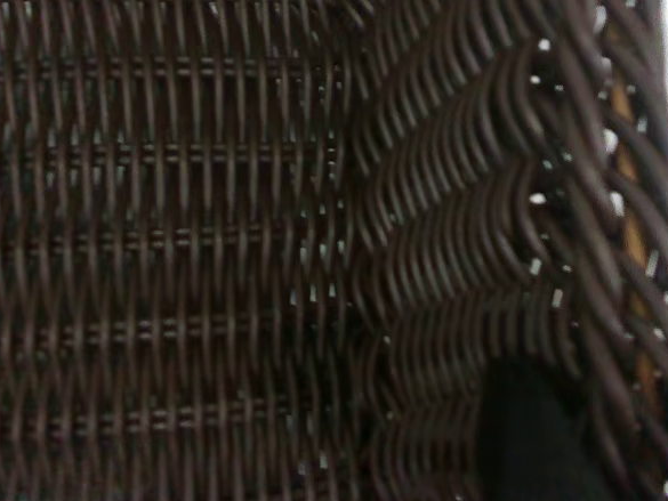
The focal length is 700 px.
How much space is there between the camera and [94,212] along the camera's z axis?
202mm

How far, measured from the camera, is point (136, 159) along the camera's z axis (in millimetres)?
203

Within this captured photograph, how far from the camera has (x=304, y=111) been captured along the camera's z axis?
8.25 inches

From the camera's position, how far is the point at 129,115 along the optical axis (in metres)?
0.205

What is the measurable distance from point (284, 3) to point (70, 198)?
0.085m

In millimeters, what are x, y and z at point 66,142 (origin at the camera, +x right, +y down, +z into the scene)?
(-77, -31, 204)

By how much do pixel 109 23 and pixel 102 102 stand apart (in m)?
0.024

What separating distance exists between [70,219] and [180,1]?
72mm

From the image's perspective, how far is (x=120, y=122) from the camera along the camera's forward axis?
0.672 feet

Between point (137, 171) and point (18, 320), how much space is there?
52mm

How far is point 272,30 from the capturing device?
0.695 feet

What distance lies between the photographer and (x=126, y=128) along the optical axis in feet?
0.671

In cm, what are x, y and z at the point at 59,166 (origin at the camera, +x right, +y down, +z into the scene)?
(-7.8, -2.4, 20.3)

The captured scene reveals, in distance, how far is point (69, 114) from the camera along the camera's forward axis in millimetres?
205

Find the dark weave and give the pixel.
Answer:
[200,258]
